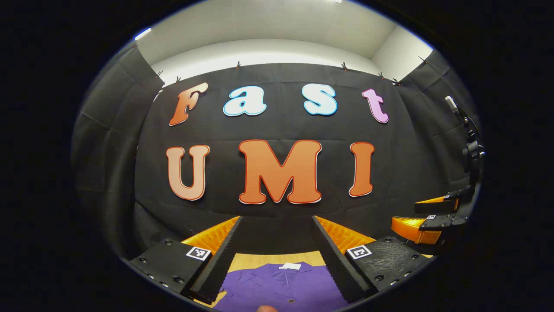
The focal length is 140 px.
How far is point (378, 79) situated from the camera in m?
0.72

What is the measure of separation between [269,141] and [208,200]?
0.49 meters

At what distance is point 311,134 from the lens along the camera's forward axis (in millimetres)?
672

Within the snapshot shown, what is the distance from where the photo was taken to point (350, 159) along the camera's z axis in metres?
0.65

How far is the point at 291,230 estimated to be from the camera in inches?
26.02

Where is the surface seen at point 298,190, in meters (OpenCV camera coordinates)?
(0.104, 0.168, 0.636)

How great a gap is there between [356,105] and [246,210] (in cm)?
92.8

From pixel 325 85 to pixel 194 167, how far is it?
943 millimetres

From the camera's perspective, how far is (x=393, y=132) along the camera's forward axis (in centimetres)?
67.0

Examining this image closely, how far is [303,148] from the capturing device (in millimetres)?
651

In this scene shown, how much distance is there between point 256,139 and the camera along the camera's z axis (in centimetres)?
67.3

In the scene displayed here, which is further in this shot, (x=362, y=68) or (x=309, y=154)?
(x=362, y=68)

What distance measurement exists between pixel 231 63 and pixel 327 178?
1193 mm

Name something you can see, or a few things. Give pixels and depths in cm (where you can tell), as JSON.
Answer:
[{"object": "purple garment", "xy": [281, 288]}, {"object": "wooden table", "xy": [277, 259], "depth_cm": 61.5}]

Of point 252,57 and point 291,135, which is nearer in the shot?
point 291,135

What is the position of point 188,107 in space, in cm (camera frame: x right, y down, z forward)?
(-60.2, -39.6, 73.8)

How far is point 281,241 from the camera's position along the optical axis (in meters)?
0.66
